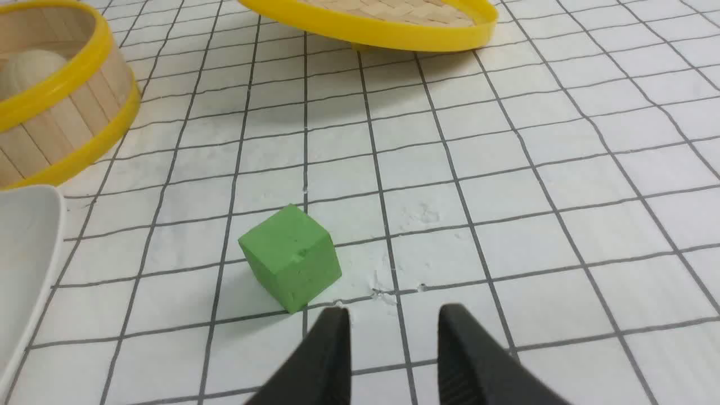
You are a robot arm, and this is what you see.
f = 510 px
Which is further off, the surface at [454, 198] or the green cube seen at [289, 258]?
The surface at [454, 198].
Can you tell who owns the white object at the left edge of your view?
No, I can't tell from the photo who owns it.
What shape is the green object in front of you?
A cube.
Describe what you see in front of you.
A green cube sits on a white surface marked with a grid of dark lines, just beyond my two dark gripper fingers. A yellow-rimmed, woven-looking item is at the top, and a yellow-banded wooden-looking container with something round and pale in it is at the upper left. Part of a smooth white object shows at the left edge.
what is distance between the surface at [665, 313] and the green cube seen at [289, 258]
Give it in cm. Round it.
17 cm.
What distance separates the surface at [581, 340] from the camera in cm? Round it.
23 cm.
